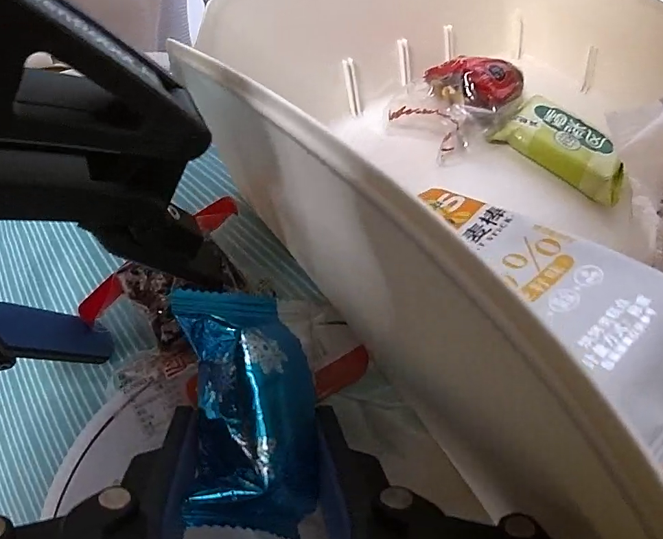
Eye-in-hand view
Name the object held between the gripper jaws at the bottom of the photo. a shiny blue wrapped snack
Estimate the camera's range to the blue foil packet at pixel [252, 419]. Roughly 9.5 centimeters from the viewpoint.
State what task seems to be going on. putting wrapped snacks into a basket
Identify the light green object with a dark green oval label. a small wrapped snack packet
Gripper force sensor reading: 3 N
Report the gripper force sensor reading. 3 N
